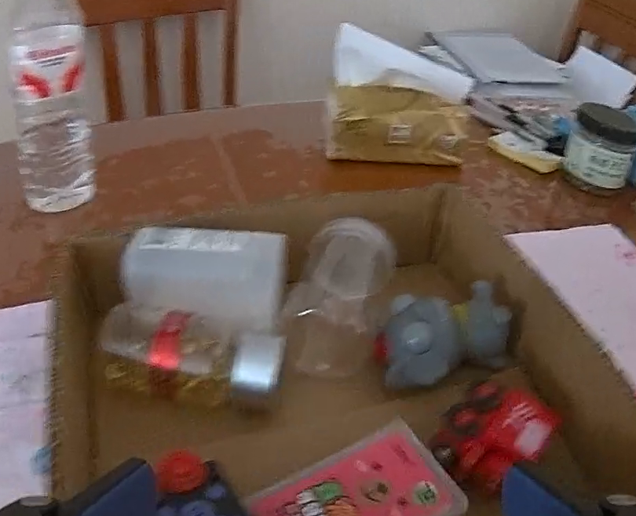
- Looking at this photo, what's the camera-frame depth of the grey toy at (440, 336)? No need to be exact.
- 29 cm
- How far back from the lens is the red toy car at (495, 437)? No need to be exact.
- 25 cm
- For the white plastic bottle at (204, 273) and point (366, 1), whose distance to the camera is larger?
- Point (366, 1)
